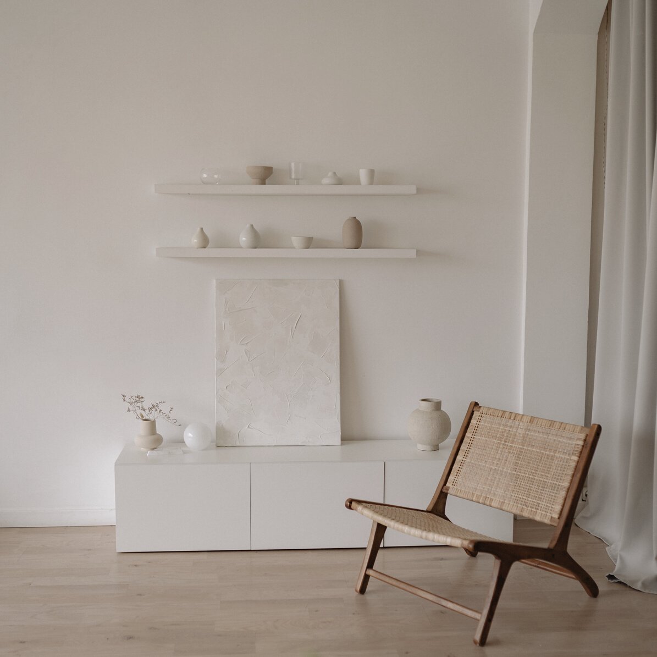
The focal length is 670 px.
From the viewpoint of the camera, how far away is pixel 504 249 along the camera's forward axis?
3369 mm

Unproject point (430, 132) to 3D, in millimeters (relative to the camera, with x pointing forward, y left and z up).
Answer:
(3299, -501, 967)

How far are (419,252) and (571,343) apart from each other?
0.88m

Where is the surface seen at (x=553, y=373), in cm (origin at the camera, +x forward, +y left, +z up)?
(337, -113, -23)

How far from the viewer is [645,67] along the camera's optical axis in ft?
9.11

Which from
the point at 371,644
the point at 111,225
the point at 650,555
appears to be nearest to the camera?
the point at 371,644

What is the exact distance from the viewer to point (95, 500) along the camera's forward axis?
335cm

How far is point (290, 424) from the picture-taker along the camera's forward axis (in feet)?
10.9

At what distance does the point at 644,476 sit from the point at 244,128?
238cm

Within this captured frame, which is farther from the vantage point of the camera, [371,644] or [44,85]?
[44,85]

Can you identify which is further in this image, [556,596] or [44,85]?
[44,85]

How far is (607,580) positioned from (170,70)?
299 centimetres

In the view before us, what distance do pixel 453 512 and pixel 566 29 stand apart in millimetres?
2352

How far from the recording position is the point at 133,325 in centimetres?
330

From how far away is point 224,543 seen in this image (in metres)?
3.03

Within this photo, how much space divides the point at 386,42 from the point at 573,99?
95 cm

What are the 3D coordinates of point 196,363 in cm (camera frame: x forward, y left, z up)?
(334, 66, -18)

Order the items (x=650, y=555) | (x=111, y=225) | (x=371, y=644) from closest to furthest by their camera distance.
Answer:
1. (x=371, y=644)
2. (x=650, y=555)
3. (x=111, y=225)

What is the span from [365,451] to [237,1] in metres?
2.23

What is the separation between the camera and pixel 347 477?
3.04m

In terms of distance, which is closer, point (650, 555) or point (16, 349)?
point (650, 555)

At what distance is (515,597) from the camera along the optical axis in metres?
2.63

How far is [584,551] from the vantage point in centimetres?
305
